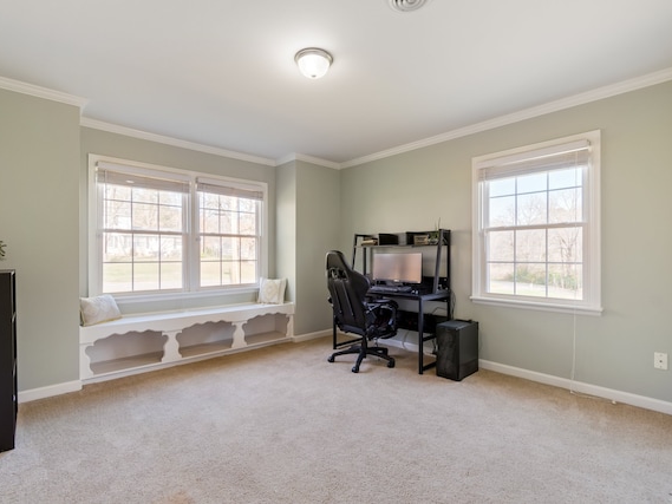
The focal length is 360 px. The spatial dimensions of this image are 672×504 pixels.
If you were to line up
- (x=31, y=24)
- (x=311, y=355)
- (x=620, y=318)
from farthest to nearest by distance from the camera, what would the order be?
(x=311, y=355) > (x=620, y=318) > (x=31, y=24)

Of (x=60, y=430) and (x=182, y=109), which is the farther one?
(x=182, y=109)

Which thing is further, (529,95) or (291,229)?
(291,229)

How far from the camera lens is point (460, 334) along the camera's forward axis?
10.7 ft

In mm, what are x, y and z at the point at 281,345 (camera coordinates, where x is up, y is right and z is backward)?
(-1164, -681, -4471)

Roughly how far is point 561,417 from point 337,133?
320 centimetres

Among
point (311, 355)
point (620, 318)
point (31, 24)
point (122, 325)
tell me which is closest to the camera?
point (31, 24)

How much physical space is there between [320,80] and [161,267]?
2.67 metres

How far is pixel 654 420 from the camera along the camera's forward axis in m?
2.48

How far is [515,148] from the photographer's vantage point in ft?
11.0

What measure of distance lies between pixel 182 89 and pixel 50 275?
182 cm

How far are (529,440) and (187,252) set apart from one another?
12.1ft

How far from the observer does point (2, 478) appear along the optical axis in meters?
1.83

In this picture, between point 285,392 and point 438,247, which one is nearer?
point 285,392

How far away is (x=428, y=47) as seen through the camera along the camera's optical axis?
89.0 inches

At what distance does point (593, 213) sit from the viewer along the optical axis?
290 cm

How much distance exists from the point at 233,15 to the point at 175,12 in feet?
1.00

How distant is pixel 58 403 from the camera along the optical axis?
273 cm

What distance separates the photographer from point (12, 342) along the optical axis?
2.14 m

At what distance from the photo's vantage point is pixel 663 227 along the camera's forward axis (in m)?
2.60

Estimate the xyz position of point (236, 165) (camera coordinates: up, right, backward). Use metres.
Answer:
(1.11, -1.27, -4.59)

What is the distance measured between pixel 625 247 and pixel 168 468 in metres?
3.44

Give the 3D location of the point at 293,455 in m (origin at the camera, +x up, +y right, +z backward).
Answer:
(-1.17, -0.25, -2.07)
